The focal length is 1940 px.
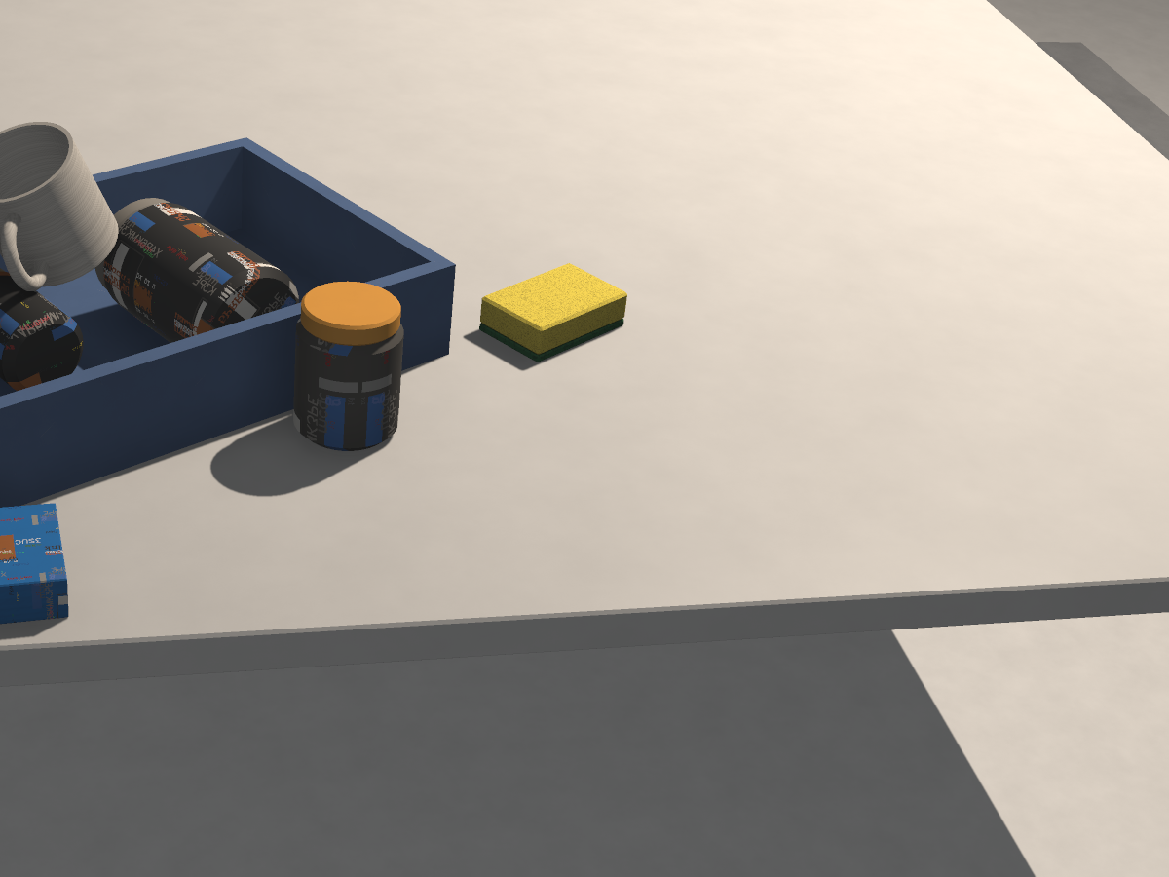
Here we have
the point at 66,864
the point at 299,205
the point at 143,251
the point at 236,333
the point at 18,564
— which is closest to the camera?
the point at 18,564

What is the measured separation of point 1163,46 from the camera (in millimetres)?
4599

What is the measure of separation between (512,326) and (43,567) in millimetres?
446

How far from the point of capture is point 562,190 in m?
1.710

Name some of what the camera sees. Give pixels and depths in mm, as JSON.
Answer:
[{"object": "sponge", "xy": [552, 312], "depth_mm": 1453}]

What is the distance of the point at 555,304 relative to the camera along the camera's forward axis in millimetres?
1464

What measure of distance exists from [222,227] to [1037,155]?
2.674 ft

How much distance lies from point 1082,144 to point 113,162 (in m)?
0.943

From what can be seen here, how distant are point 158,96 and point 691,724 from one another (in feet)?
3.213

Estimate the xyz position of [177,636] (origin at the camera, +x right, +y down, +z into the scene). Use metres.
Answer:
(-0.237, 0.116, 1.128)

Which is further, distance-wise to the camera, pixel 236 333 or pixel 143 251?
pixel 143 251

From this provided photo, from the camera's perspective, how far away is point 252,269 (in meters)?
1.334

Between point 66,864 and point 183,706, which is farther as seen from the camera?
point 183,706

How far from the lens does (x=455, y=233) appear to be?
161.5cm

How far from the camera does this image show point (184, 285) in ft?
4.383

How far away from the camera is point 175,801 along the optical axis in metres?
2.099

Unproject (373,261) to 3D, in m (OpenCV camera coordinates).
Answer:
(-0.158, -0.133, 1.454)

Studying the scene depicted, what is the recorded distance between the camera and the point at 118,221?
1.397m
